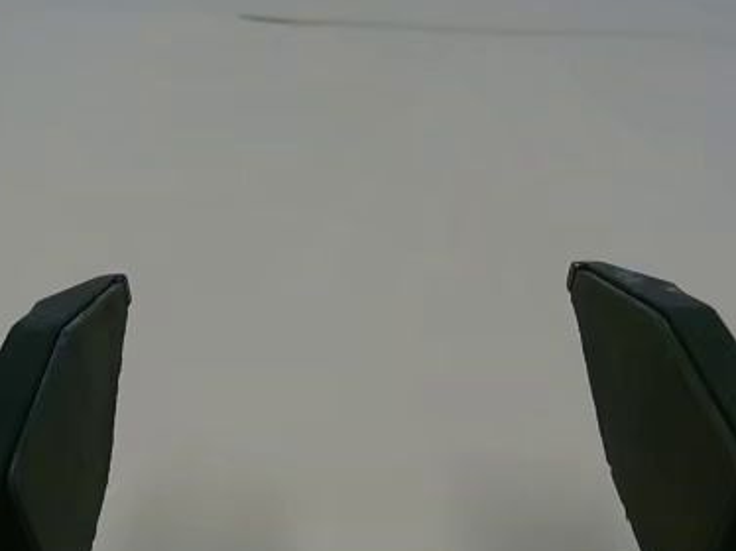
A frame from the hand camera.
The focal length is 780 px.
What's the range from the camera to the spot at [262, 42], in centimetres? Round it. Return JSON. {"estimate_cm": 41}
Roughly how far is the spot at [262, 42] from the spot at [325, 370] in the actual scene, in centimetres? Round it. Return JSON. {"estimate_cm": 25}
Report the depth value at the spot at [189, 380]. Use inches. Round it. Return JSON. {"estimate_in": 8}
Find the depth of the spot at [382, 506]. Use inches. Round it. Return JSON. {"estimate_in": 7}
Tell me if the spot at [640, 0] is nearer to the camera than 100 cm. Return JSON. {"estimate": true}
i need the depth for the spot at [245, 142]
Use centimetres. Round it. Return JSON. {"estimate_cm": 32}
